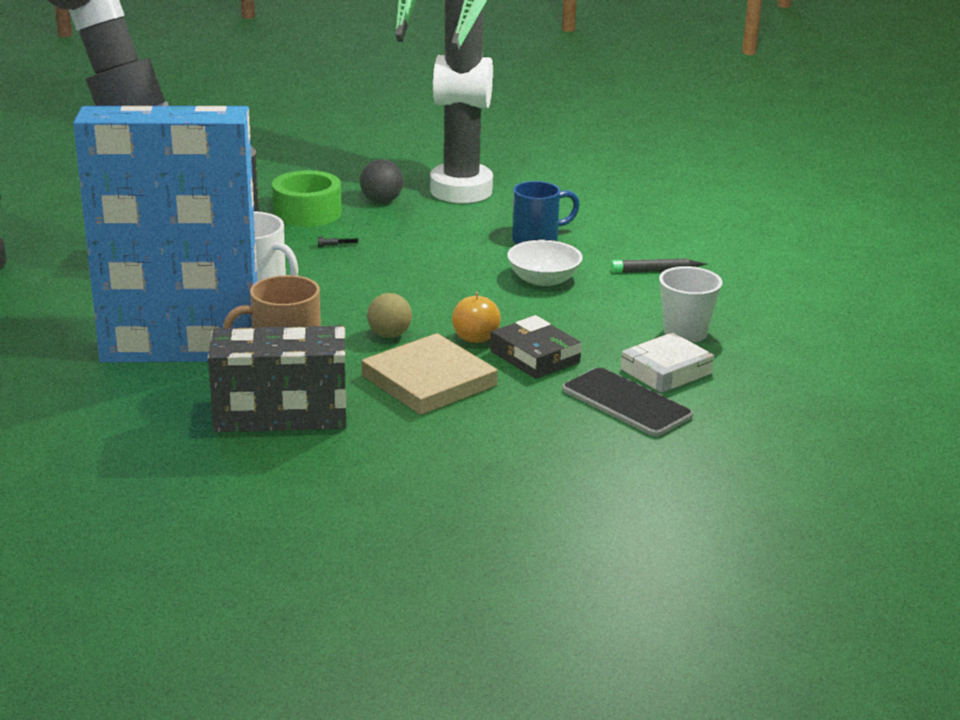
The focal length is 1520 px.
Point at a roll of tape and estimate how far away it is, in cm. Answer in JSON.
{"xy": [307, 198], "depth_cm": 221.8}
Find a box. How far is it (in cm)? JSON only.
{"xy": [166, 226], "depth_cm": 178.1}
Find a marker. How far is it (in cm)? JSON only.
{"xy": [652, 265], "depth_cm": 211.8}
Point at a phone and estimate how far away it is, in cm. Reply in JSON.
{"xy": [628, 401], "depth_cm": 179.1}
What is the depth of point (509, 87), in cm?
282.2
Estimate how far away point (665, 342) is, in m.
1.886
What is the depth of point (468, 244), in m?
2.196
